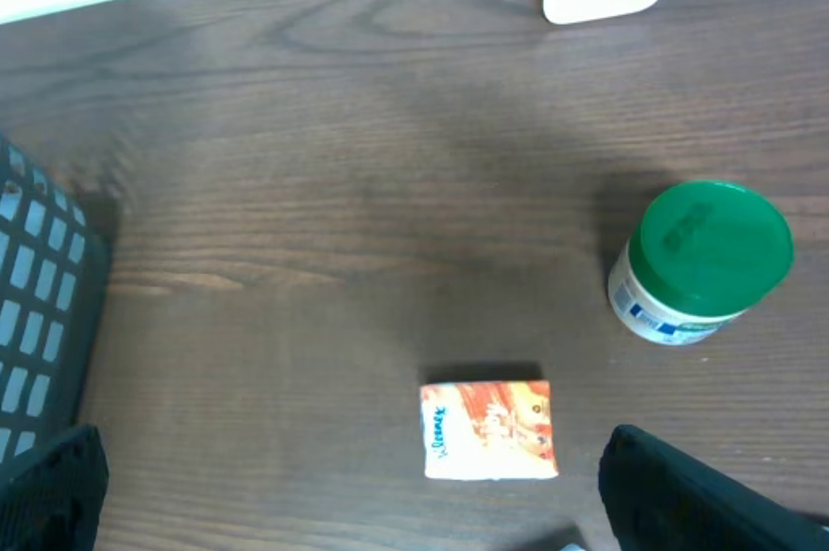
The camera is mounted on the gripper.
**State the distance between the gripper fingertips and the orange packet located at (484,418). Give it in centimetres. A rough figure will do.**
22

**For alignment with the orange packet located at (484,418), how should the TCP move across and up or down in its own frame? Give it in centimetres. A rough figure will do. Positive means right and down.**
(8, 13)

